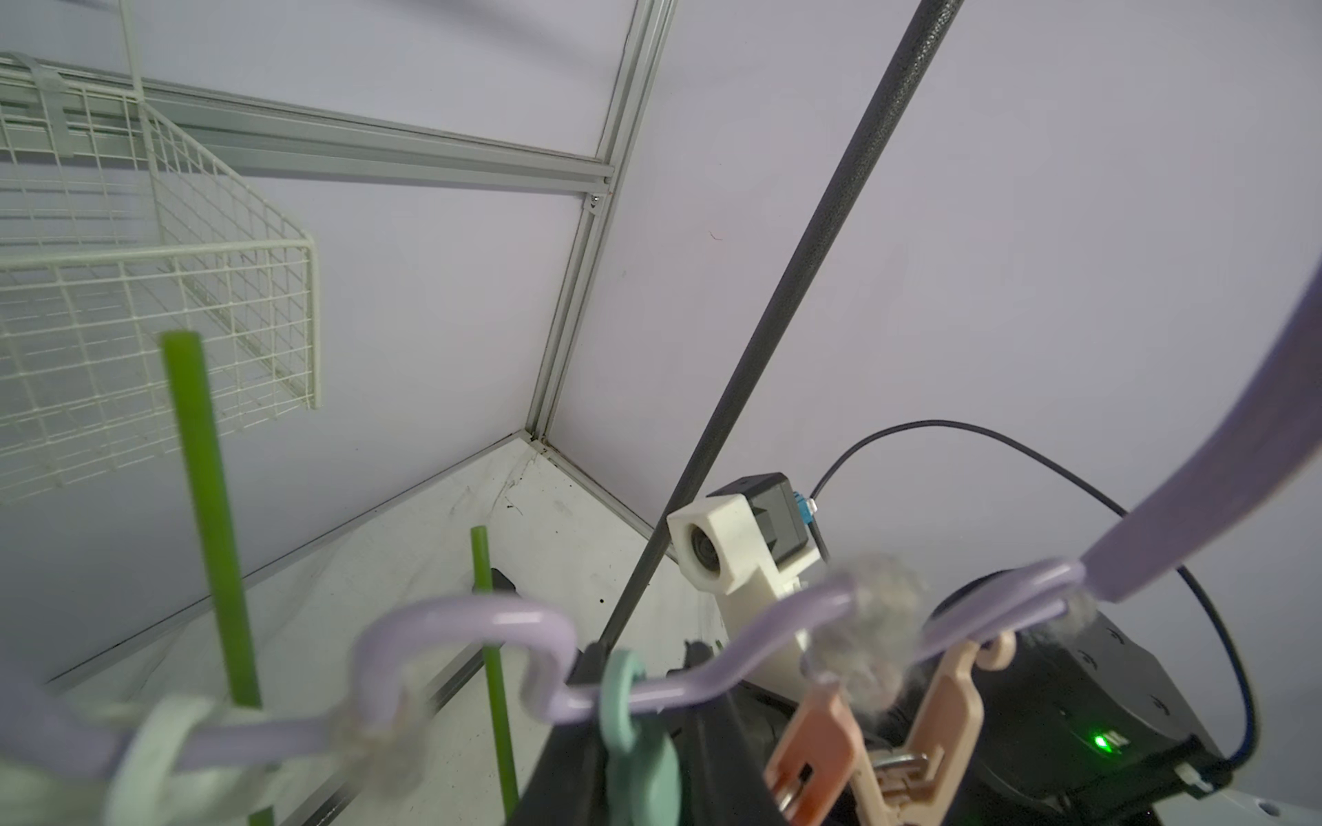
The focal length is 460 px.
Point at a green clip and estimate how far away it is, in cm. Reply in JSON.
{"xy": [644, 761], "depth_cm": 7.3}
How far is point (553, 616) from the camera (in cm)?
7.4
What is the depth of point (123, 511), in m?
0.344
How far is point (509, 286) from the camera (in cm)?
57.5
